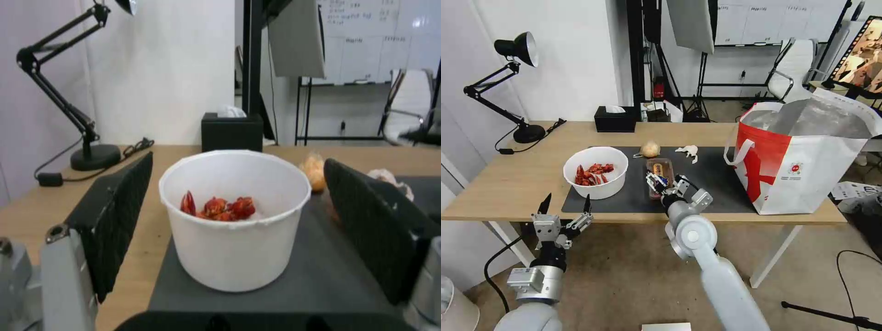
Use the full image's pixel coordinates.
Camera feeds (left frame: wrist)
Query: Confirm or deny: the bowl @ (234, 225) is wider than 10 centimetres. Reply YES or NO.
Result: YES
